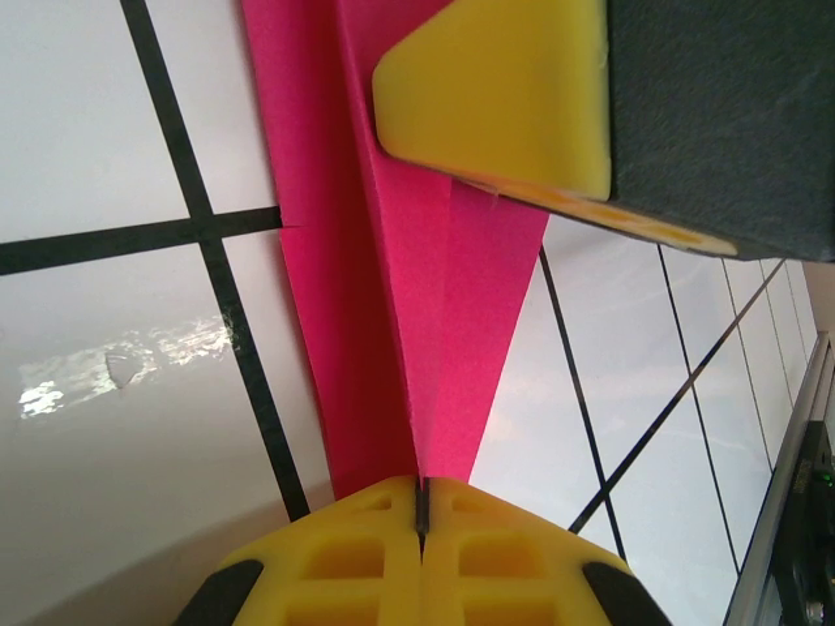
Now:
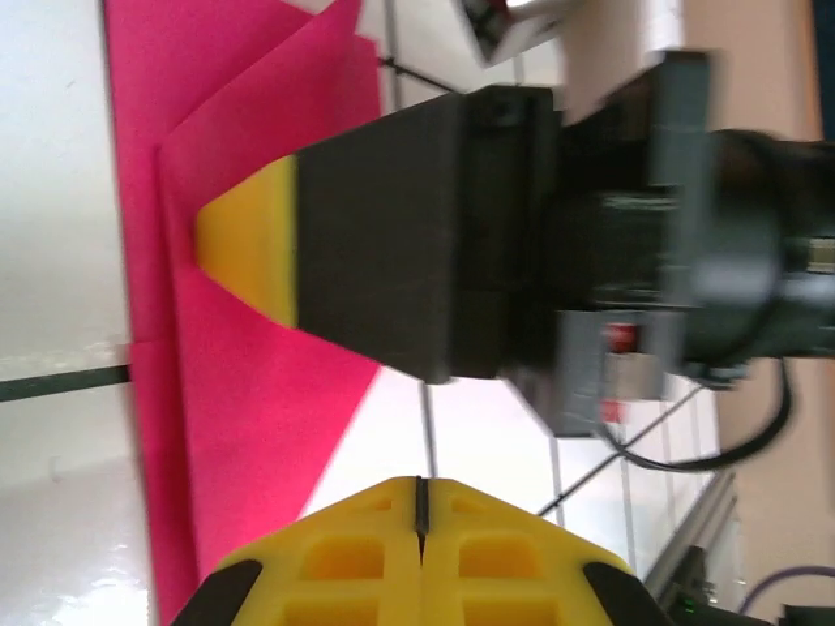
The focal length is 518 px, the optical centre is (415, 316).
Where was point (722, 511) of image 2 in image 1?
[828, 384]
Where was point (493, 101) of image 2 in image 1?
moved
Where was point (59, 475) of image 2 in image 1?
[123, 379]
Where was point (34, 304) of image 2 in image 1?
[25, 126]
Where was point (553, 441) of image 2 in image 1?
[675, 313]
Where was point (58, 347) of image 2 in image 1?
[77, 193]
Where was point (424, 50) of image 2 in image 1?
out of view
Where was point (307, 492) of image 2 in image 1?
[441, 384]
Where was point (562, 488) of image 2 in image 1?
[692, 366]
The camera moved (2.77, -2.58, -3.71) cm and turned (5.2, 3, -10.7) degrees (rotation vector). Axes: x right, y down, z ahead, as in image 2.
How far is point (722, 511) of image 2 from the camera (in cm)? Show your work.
Match in image 1: (828, 384)
Lens distortion: small
With the camera's turn undone = (828, 384) rotated by (-5.2, -3, 10.7) degrees = (771, 501)
Shift in x = 771 - 722 = 49 px
Pixels from centre = 771 - 415 = 356 px
Depth = (focal length * move right - pixels from centre * move ahead) / shift = (518 * 2.77 - 356 * (-3.71)) / 49 = (1434.86 - (-1320.76)) / 49 = 2755.62 / 49 = 56.2 cm
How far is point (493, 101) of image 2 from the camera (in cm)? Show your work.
Match in image 1: it moved, so can't triangulate
Depth by eye ~ 10.5 cm
